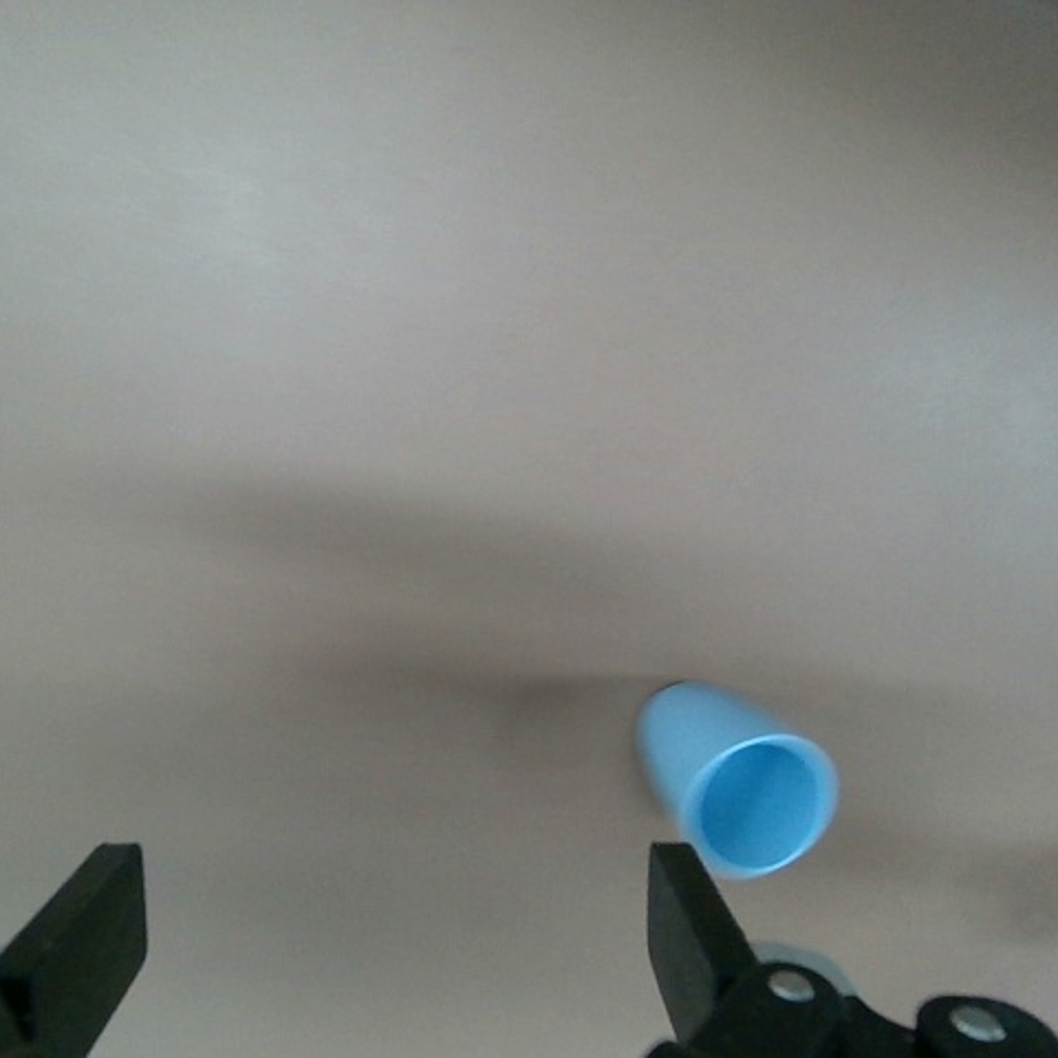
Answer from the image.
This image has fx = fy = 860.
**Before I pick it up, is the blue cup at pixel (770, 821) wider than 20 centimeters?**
Nope

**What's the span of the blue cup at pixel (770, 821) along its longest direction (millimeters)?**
116 millimeters

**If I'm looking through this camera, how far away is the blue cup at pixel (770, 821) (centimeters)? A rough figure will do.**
47 centimeters

